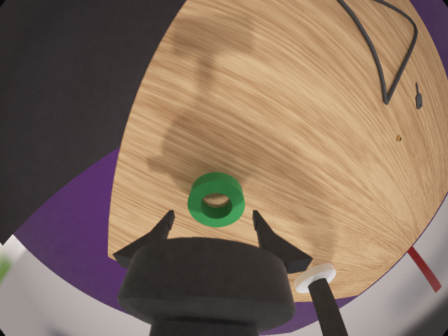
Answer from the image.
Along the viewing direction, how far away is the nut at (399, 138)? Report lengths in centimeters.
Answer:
14.8cm or so.
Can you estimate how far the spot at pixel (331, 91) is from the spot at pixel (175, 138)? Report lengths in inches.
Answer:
Somewhere around 6.3in.
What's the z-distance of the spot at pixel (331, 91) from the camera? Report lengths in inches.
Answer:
It's 5.3in away.
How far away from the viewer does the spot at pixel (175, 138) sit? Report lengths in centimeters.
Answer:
15.4cm or so.
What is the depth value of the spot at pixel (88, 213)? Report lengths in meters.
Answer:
Maybe 1.091m.
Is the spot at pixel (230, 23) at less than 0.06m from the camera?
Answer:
no
